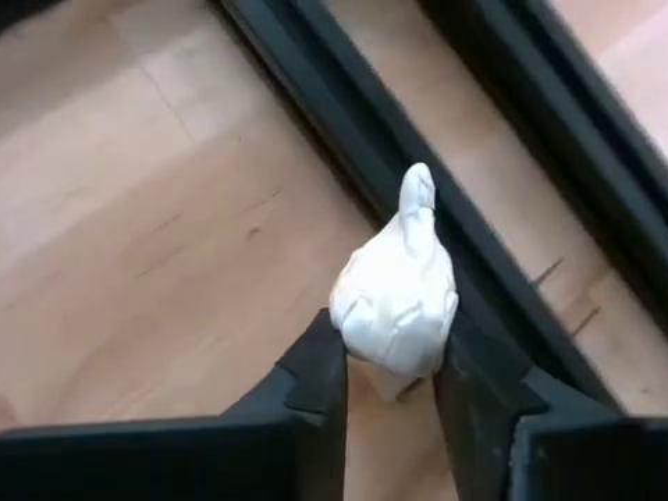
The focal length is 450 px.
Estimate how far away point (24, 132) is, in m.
0.119
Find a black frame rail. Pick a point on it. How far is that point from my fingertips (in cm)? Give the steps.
Where the fingertips would meet: at (403, 329), depth ≈ 10.9 cm
Black frame rail: at (525, 57), depth ≈ 13.2 cm
Forward = object depth - fingertip depth = 13.2 - 10.9 = 2.3 cm
Right of the fingertips ≈ 3.8 cm
Down from the fingertips ≈ -7.5 cm
Straight-line distance = √(forward² + right² + down²) = √(2.3² + 3.8² + (-7.5)²) = 8.7 cm
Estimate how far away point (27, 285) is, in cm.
11.5
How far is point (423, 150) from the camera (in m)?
0.123
